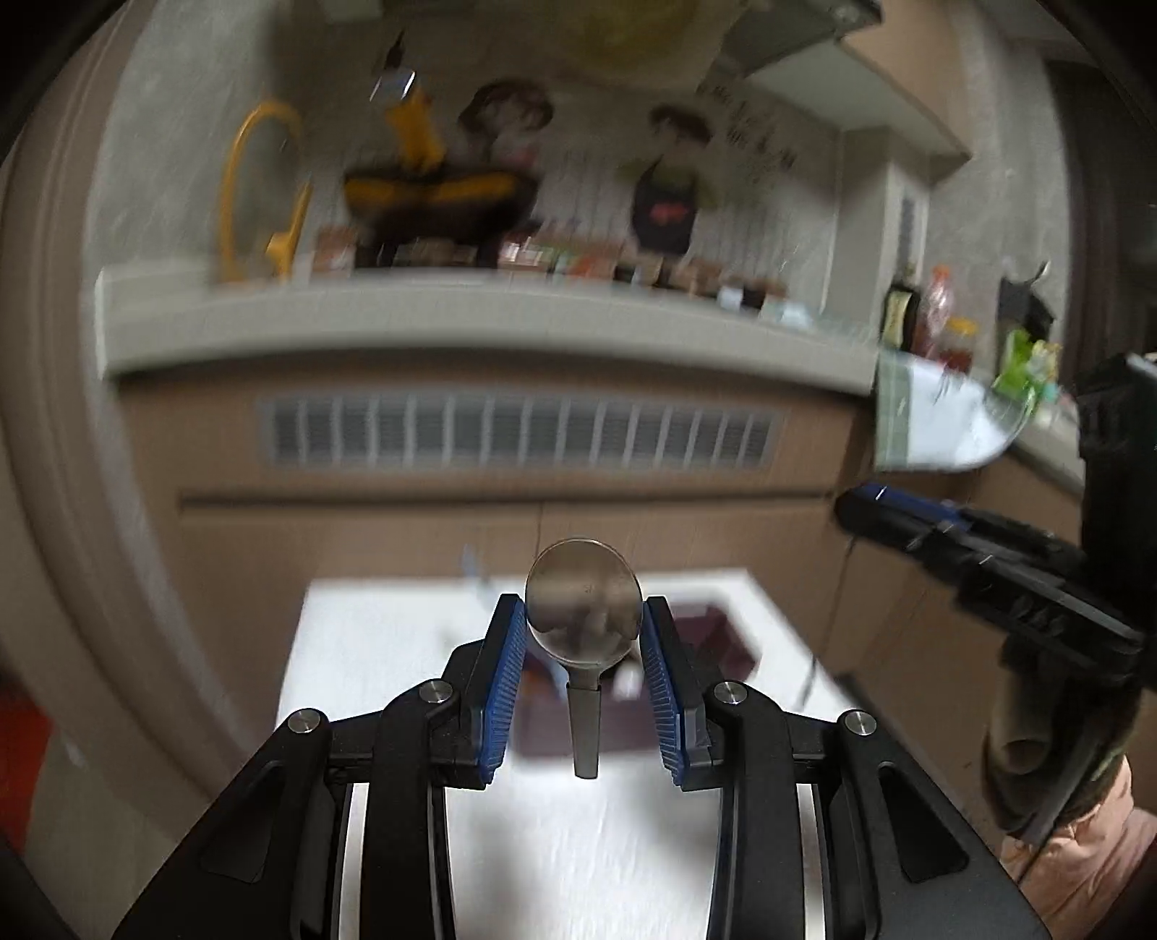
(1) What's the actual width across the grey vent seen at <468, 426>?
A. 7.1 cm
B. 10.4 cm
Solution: A.
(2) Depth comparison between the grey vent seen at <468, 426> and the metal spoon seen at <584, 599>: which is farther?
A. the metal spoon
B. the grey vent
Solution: B.
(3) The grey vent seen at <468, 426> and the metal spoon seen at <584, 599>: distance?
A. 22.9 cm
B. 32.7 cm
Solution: B.
